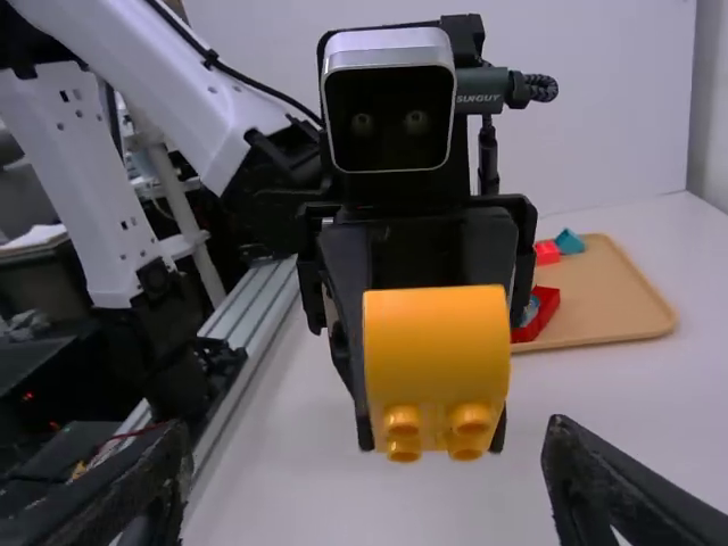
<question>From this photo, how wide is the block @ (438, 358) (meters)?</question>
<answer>0.031</answer>
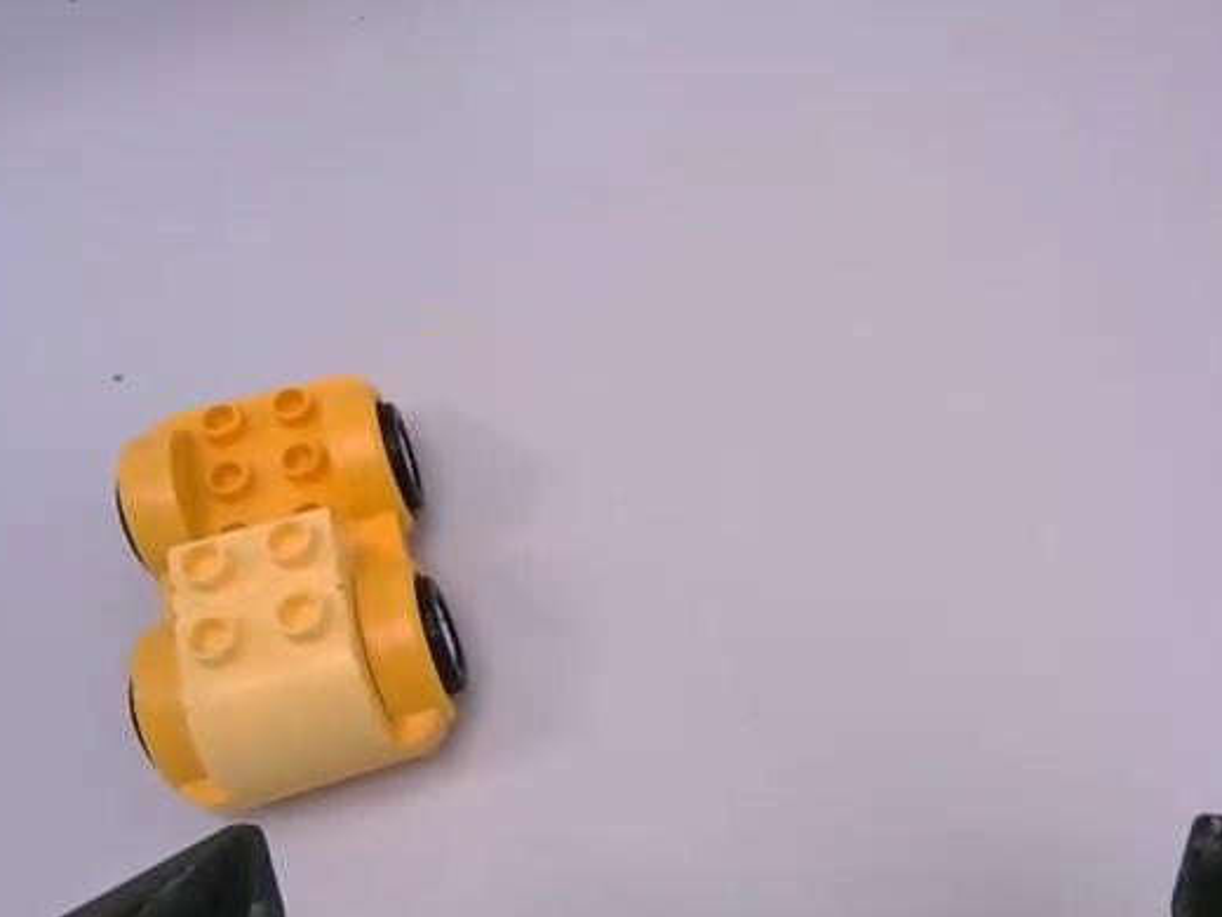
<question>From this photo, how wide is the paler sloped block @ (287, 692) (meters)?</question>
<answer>0.053</answer>
